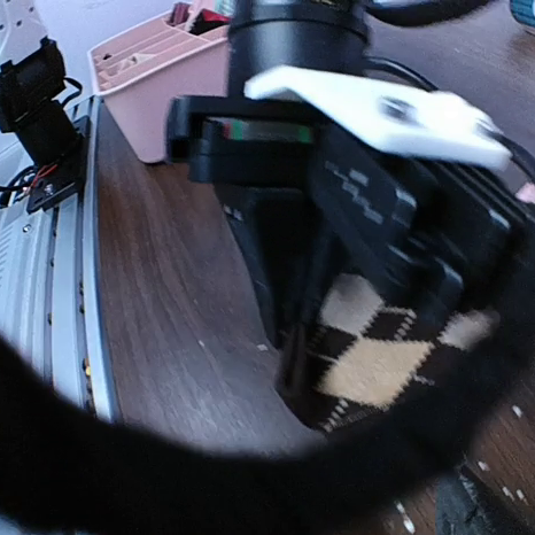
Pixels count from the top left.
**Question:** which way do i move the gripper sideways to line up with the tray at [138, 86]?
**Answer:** left

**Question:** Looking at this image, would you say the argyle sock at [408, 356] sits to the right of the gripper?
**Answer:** yes

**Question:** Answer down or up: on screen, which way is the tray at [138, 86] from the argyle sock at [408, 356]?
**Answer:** up

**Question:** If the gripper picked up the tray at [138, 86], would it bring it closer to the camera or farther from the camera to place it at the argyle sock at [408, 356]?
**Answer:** closer

